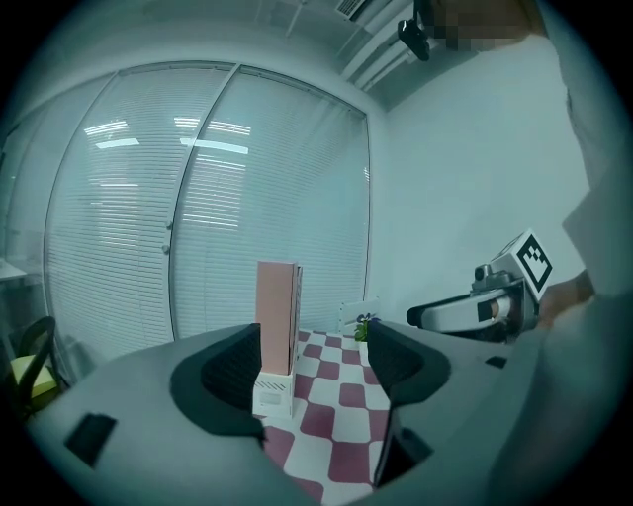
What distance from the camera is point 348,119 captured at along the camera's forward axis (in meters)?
0.918

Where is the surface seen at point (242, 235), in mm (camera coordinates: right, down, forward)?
(-340, -82, 642)

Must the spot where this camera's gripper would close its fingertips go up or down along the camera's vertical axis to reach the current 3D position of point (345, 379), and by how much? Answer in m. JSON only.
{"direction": "down", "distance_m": 0.302}

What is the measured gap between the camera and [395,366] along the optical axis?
2.18 inches

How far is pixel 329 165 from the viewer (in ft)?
2.750

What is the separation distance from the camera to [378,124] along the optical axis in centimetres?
101.6

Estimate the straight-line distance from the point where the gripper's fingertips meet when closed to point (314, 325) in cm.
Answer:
77.0

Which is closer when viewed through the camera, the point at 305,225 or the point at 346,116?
the point at 305,225

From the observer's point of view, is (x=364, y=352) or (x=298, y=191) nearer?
(x=364, y=352)

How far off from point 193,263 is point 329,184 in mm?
823

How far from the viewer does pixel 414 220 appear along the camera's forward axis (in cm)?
90.8

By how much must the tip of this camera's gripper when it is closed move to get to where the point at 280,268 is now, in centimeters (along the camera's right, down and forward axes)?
(-6.3, -3.1, 11.0)

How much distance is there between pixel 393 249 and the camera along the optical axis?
1038mm

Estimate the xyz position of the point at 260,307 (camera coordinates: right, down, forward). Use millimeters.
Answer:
(-88, 85, 217)

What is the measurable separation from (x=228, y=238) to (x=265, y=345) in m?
0.552

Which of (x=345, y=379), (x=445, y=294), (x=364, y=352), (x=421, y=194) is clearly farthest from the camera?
(x=421, y=194)

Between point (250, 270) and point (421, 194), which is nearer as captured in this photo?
point (250, 270)

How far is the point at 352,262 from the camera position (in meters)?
0.906

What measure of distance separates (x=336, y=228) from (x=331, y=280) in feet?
0.984

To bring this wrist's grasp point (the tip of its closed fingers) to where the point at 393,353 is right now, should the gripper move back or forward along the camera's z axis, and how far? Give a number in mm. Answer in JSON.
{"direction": "back", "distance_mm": 52}

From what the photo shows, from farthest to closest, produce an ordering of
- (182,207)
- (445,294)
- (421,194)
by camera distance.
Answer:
(421,194)
(445,294)
(182,207)

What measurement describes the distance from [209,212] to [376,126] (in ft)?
4.629

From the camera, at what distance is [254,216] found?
664mm

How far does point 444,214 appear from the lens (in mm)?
736

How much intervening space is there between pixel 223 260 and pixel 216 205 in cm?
25.5

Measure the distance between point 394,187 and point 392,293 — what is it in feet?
2.696

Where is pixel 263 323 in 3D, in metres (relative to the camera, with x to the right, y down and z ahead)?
(-0.085, 0.112, 0.217)
